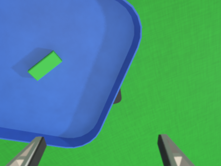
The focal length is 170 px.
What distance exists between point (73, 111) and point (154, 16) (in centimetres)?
24.4

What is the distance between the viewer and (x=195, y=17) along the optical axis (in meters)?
0.340

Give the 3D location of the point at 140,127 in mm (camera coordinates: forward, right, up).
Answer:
(409, 74, -111)

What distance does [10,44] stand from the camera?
0.274 metres

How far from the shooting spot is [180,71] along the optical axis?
14.87 inches

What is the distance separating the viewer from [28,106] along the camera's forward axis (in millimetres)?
316

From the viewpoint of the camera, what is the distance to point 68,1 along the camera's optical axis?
272 mm

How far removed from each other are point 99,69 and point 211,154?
48.3 centimetres

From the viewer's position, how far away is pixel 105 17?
294 millimetres

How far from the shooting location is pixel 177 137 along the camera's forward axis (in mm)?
456

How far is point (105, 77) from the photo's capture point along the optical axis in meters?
0.333

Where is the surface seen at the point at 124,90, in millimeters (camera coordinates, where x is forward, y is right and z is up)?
(360, 31, -17)

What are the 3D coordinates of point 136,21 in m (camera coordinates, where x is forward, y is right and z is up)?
(0.290, 0.045, 0.105)

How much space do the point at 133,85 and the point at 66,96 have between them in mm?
140

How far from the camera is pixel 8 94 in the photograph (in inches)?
11.82
